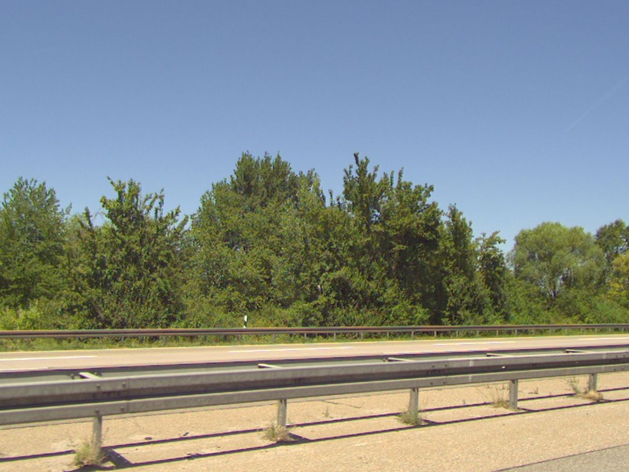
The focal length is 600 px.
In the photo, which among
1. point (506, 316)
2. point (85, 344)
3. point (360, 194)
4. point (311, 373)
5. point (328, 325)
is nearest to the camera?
point (311, 373)

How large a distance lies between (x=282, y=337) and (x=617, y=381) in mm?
19339

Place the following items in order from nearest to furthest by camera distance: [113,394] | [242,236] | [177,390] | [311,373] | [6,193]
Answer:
[113,394], [177,390], [311,373], [6,193], [242,236]

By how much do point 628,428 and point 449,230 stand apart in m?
37.0

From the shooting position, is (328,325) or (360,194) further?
(360,194)

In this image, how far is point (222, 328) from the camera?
27615 mm

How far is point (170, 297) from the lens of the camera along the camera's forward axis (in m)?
29.3

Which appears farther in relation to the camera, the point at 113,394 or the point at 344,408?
the point at 344,408

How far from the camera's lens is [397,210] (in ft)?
126

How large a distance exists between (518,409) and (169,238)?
78.3 feet

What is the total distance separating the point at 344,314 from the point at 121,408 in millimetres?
31149

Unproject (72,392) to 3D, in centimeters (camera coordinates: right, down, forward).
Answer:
(-194, 120, 453)

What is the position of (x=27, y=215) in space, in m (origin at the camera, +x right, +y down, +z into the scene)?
(-24.96, -1.82, 49.73)

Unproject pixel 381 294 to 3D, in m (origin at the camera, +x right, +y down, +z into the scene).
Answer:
(4.04, 3.46, 37.71)

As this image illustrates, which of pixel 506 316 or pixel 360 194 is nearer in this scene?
pixel 360 194

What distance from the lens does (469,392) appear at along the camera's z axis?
974 cm

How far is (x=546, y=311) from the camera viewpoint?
1967 inches

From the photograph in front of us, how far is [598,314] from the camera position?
53021mm

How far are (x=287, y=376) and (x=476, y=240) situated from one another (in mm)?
41362

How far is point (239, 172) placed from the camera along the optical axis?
66972 mm

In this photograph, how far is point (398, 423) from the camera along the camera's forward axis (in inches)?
276

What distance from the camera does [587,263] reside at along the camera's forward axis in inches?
3248

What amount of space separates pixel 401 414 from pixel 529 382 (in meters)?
4.81
